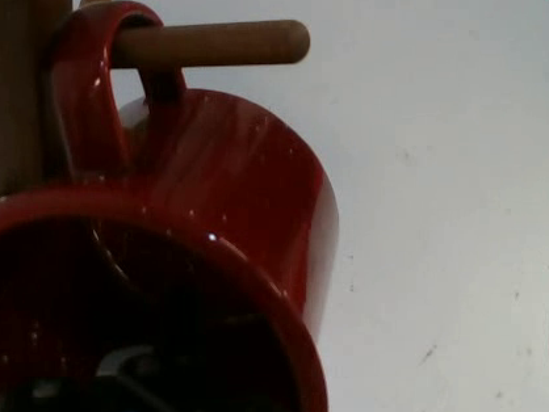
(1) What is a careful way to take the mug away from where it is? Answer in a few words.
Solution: Grip it firmly and slide the handle off the peg's rounded end.
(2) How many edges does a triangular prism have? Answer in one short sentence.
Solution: A triangular prism has nine edges.
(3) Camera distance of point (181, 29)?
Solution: Estimated at 175 mm.
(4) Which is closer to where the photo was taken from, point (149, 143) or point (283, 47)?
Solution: It's point (283, 47).
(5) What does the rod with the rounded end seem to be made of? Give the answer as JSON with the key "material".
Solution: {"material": "wood"}
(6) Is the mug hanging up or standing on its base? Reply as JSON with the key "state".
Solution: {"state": "hanging"}
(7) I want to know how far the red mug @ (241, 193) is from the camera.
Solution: 184 mm.
